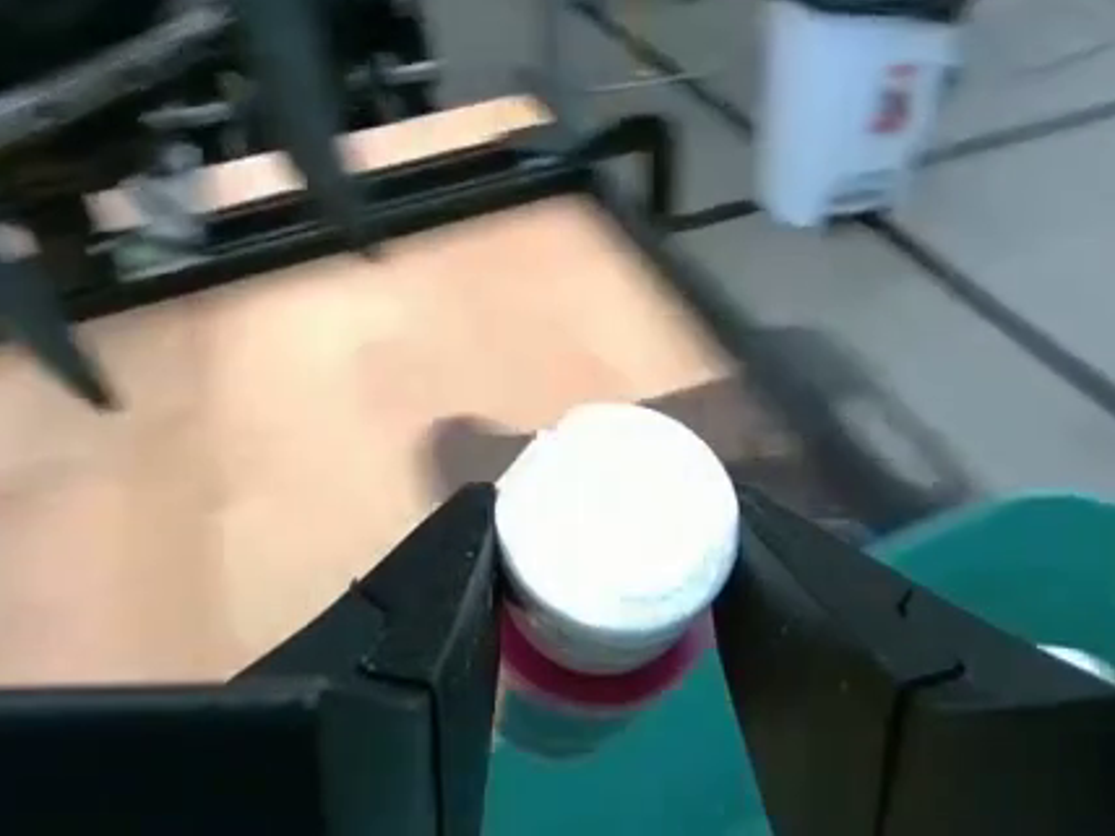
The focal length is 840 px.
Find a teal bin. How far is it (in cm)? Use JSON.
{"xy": [1085, 576], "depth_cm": 27.0}
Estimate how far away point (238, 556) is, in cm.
41.6
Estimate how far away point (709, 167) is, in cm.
229.5
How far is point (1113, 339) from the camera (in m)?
1.707
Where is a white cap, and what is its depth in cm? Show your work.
Location: (616, 493)
Edge pixels: (522, 622), (703, 441)
Span in the image = sqrt((703 - 522)^2 + (622 - 441)^2) = 256 px
True span ≈ 2.7 cm
Distance from the camera = focal length * true span / span in the image = 840 * 2.7 / 256 = 8.9 cm
